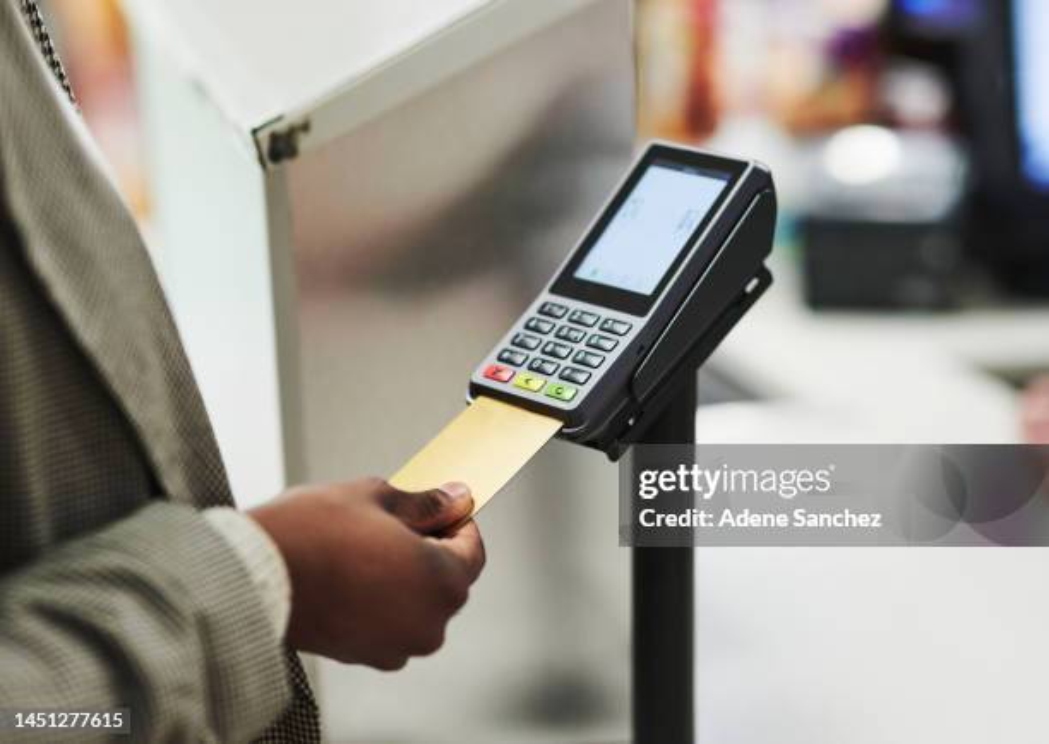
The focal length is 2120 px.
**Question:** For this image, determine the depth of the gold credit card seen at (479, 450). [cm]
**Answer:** About 108.6 cm

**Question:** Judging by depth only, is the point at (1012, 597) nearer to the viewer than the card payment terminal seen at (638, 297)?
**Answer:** No

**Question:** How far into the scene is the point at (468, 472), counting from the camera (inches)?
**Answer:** About 42.2 in

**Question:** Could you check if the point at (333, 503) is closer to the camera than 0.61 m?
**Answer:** No

